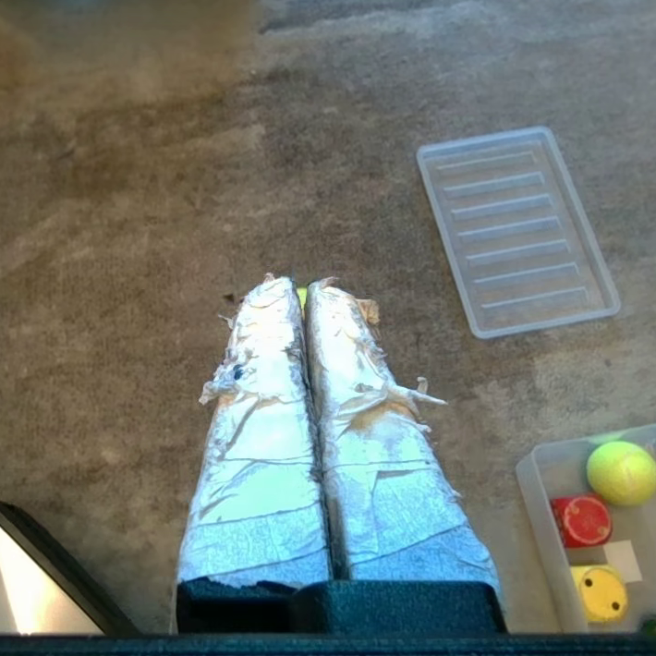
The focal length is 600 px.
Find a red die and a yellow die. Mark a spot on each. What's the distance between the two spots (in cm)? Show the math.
Red die: pixel (580, 520), depth ≈ 61.3 cm
Yellow die: pixel (601, 593), depth ≈ 59.0 cm
Offset across the image ≈ 6.6 cm
Depth offset = 61.3 - 59.0 = 2.3 cm
Distance = √(offset across the image² + depth offset²) = √(6.6² + 2.3²) = 7.0 cm
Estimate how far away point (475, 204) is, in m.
0.780
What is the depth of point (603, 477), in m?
0.635
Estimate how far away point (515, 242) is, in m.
0.761
